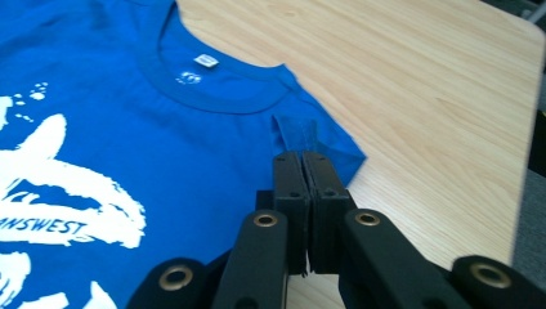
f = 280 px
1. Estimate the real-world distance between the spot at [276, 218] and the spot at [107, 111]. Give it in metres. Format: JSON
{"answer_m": 0.173}
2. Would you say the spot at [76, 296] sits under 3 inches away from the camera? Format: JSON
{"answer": false}
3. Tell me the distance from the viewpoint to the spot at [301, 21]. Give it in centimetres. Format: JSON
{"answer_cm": 27.2}
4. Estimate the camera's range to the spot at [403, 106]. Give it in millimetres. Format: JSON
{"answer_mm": 234}
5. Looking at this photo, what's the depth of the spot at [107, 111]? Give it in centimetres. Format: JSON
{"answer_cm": 19.2}
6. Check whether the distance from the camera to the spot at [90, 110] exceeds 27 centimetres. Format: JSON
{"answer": false}
